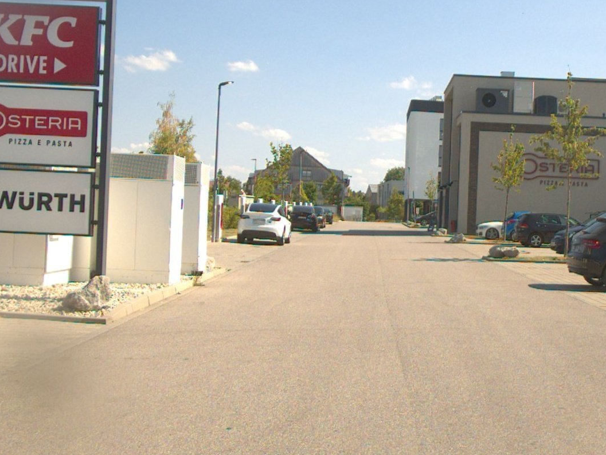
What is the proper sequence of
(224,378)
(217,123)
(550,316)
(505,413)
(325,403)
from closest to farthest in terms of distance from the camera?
1. (505,413)
2. (325,403)
3. (224,378)
4. (550,316)
5. (217,123)

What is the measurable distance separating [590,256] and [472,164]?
3687cm

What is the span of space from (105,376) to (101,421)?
174cm

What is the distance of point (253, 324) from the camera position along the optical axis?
1230cm

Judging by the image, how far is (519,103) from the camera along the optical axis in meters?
55.3

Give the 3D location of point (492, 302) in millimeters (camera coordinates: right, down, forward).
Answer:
(3056, 1154, 14754)

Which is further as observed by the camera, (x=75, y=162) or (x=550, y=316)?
(x=75, y=162)

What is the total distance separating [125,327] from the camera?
12.0 meters

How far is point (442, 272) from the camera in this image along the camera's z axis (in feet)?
71.0

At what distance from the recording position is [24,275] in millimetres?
15604

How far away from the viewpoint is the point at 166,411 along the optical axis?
23.4 feet

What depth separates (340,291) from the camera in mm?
17000

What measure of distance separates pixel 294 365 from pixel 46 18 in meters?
7.28

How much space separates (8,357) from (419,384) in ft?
14.1

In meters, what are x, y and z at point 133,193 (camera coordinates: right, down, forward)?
(-3.03, -0.58, 16.89)

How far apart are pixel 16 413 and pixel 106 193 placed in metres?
9.89

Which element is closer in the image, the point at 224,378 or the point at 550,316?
the point at 224,378

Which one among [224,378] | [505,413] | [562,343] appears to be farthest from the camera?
[562,343]

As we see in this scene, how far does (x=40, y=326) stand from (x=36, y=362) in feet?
8.82

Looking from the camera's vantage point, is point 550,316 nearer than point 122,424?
No

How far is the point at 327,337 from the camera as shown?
11.0 meters

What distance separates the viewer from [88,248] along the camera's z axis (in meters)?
16.9

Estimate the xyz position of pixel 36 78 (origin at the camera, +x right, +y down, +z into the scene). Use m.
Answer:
(-3.88, -2.06, 13.83)
